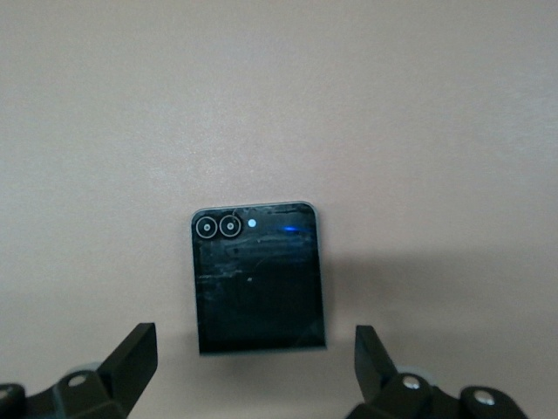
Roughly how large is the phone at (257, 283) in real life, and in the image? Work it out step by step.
Physical size ≈ 8.2 cm
Opposite edges: (253, 205), (262, 349)
Size in pixels = √((262 - 253)² + (349 - 205)²) = 144 px
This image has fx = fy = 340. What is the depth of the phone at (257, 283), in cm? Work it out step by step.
Depth = focal length · physical size / size in pixels = 340 · 8.2 / 144 = 19.4 cm
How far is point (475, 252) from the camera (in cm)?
19.6
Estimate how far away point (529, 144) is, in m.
0.20
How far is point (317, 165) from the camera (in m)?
0.20
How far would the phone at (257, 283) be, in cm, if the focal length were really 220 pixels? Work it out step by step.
Depth = focal length · physical size / size in pixels = 220 · 8.2 / 144 = 12.5 cm
